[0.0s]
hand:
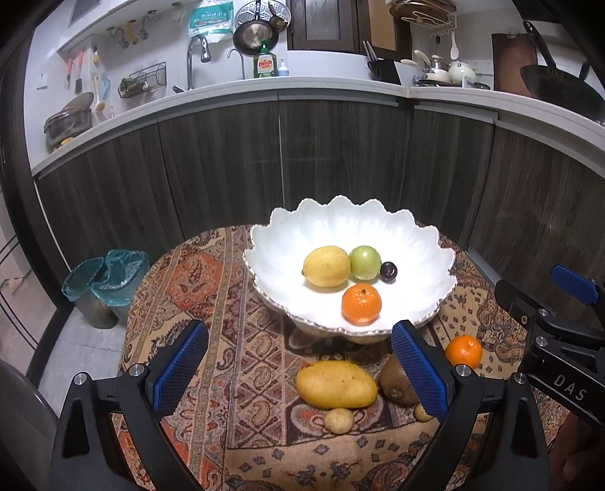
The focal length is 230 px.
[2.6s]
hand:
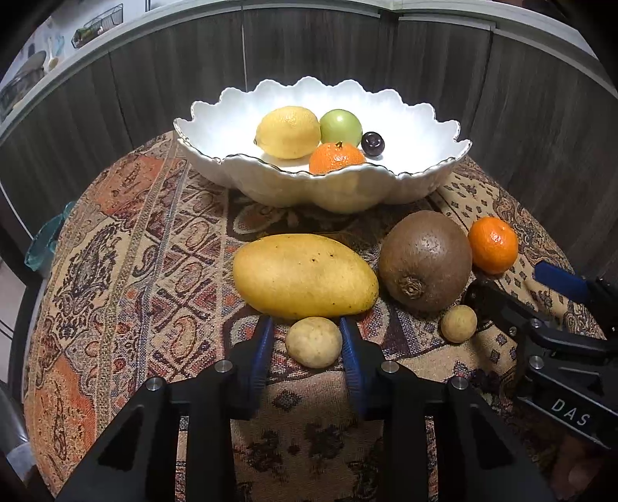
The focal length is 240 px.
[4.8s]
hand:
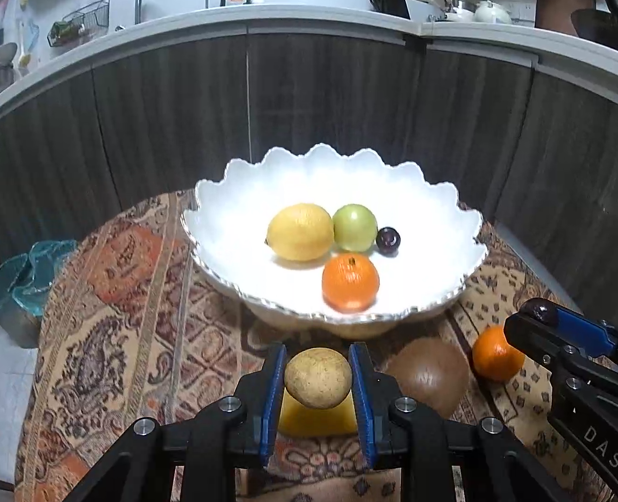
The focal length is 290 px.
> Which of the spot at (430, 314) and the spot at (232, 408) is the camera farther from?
spot at (430, 314)
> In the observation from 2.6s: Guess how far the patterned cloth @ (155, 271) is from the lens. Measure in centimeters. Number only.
14.3
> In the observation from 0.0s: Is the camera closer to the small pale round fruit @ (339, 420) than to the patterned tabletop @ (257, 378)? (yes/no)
yes
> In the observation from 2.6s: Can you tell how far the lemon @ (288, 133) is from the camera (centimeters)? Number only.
18.6
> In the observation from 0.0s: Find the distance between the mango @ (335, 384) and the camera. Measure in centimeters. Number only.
17.8
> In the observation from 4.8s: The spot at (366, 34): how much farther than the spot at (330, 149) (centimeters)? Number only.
19.3
